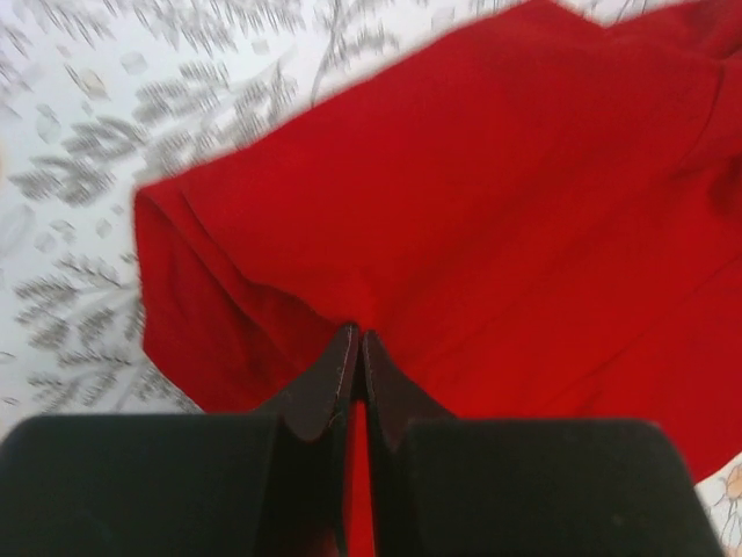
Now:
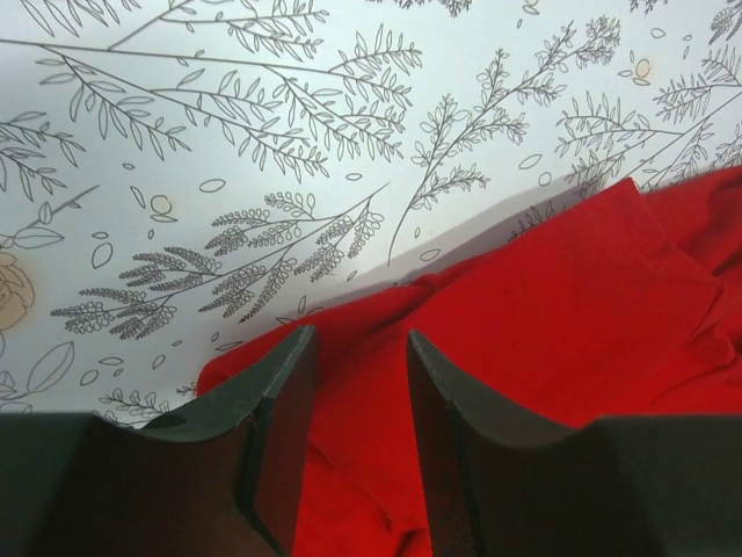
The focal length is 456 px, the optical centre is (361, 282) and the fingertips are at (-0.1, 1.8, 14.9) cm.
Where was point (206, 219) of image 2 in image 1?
[132, 92]
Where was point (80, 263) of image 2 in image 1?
[30, 134]
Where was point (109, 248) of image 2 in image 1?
[53, 120]
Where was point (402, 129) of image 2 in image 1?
out of view
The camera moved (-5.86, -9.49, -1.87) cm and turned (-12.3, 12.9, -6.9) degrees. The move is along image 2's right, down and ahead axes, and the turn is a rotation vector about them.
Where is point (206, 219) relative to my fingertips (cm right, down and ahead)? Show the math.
In image 1: (132, 92)
Lens distortion: small
With the camera's turn undone = (132, 92) rotated by (12.3, -12.9, 6.9) degrees = (-24, -127)
Shift in y = -127 - 219 = -346 px
Pixels from centre = -127 - 282 = -409 px
Depth = (focal length × move down - pixels from centre × move ahead) / shift = (456 × (-9.49) - (-409) × (-1.87)) / (-346) = (-4327.44 - 764.83) / (-346) = -5092.27 / (-346) = 14.7 cm
Right of the camera = (x - centre x) × depth / focal length = (206 - 361) × 14.7 / 456 = -5.0 cm
Down from the camera = (y - centre y) × depth / focal length = (219 - 282) × 14.7 / 456 = -2.0 cm
Offset = (right, down, depth) - fingertips = (-5.0, -2.0, 14.7) - (-0.1, 1.8, 14.9) = (-4.9, -3.8, -0.2) cm
Between the fingers? no
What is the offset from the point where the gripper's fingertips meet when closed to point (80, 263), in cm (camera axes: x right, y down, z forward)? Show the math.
In image 1: (30, 134)
Lens distortion: small
With the camera's turn undone = (30, 134) rotated by (12.3, -12.9, 6.9) degrees = (-188, -104)
Shift in y = -104 - 263 = -367 px
Pixels from centre = -104 - 282 = -386 px
Depth = (focal length × move down - pixels from centre × move ahead) / shift = (456 × (-9.49) - (-386) × (-1.87)) / (-367) = (-4327.44 - 721.82) / (-367) = -5049.26 / (-367) = 13.8 cm
Right of the camera = (x - centre x) × depth / focal length = (80 - 361) × 13.8 / 456 = -8.5 cm
Down from the camera = (y - centre y) × depth / focal length = (263 - 282) × 13.8 / 456 = -0.6 cm
Offset = (right, down, depth) - fingertips = (-8.5, -0.6, 13.8) - (-0.1, 1.8, 14.9) = (-8.4, -2.4, -1.1) cm
Between the fingers? no
